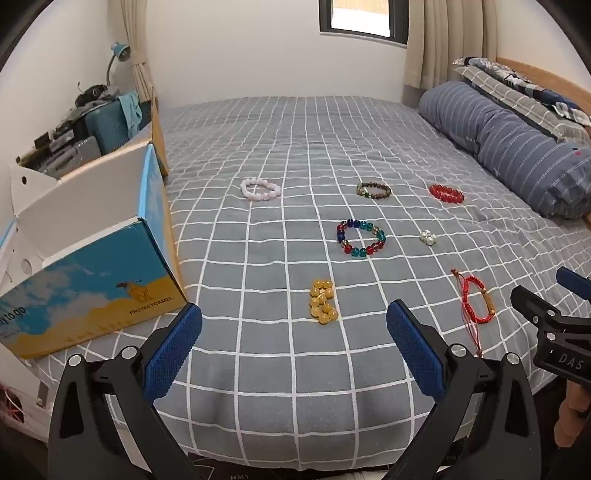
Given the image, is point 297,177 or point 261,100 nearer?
point 297,177

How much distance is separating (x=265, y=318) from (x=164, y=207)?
21.2 centimetres

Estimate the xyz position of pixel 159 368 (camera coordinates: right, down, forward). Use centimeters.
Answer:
(-4.8, 4.6, 6.1)

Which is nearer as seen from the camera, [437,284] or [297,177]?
[437,284]

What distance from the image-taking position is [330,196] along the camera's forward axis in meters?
0.364

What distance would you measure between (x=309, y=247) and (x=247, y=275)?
83 millimetres

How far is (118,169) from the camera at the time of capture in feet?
0.887

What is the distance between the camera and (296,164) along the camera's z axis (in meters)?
0.484

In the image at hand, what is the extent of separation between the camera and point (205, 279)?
24.0 cm

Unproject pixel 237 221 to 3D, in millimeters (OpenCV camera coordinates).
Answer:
(-82, -26, 316)

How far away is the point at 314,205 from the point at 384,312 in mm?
196

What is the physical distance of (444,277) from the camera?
0.236 metres

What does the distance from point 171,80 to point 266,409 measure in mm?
1488

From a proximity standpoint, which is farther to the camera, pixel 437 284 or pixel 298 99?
pixel 298 99

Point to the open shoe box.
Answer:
[92,266]

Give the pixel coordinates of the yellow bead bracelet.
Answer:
[322, 301]

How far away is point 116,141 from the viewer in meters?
0.767

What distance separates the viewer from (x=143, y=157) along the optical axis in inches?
11.20

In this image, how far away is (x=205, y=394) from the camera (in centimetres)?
15.0
